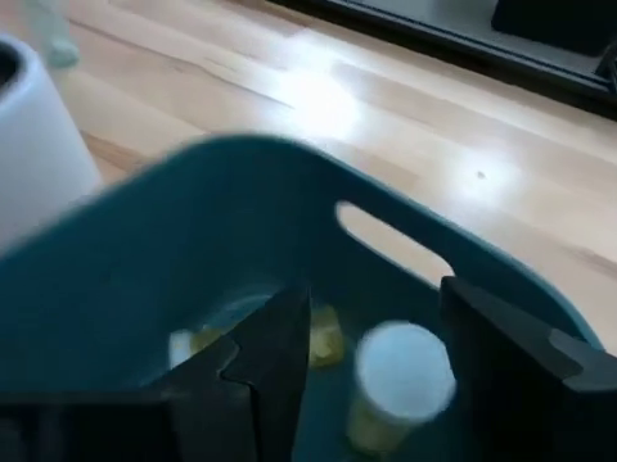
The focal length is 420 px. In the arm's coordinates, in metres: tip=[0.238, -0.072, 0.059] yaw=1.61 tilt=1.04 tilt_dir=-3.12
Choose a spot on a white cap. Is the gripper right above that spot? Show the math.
White cap: pixel (401, 376)
Spot straight below the gripper: (377, 332)
Error right in the picture ≈ 0.005 m
Error up in the picture ≈ -0.013 m
Picture right, in the arm's axes = (cos(yaw), sin(yaw)) = (cos(1.61), sin(1.61)) = (-0.039, 0.999)
Picture up, in the arm's axes = (-sin(yaw), cos(yaw)) = (-0.999, -0.039)
Move = error right × picture right + error up × picture up = 0.005 × (-0.039, 0.999) + (-0.013) × (-0.999, -0.039) = (0.013, 0.006) m
New position = tip + move = (0.238, -0.072) + (0.013, 0.006) = (0.251, -0.066) m
Length of the move = √(0.013² + 0.006²) = 0.014 m
Lined up (within 0.02 m)? 0.014 < 0.02, so yes
